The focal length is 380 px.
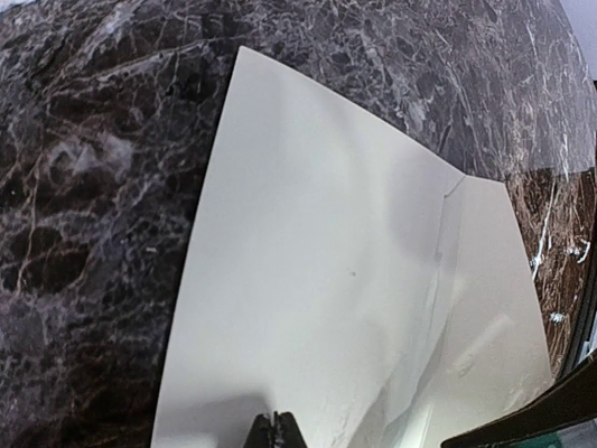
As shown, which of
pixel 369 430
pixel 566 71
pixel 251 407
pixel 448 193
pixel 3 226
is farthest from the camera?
pixel 566 71

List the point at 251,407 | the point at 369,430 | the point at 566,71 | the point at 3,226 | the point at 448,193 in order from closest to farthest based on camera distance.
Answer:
the point at 3,226 → the point at 251,407 → the point at 369,430 → the point at 448,193 → the point at 566,71

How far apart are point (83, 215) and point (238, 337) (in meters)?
0.047

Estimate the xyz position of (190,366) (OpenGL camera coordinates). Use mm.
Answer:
(-25, -34, -85)

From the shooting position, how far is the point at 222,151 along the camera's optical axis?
93 mm

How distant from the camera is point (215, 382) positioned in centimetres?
8.8

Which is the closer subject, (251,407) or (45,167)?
(45,167)

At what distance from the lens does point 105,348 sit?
7.5 centimetres

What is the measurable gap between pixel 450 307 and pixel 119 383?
0.403ft

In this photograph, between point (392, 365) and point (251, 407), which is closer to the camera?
point (251, 407)

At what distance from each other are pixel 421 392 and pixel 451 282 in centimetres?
4.5

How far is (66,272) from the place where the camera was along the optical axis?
71 millimetres

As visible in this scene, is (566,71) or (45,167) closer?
(45,167)

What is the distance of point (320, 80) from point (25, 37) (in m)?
0.084

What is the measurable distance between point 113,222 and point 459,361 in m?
0.143

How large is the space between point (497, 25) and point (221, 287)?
234mm

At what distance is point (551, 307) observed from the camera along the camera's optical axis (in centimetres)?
22.2

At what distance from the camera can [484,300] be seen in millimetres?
161

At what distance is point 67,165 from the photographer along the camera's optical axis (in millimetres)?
72

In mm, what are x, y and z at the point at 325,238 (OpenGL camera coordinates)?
(8, -4, -109)

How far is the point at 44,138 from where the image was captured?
0.069 m

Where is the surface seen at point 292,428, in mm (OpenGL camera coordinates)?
(-1, -48, -82)

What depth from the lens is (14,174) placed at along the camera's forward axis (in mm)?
65
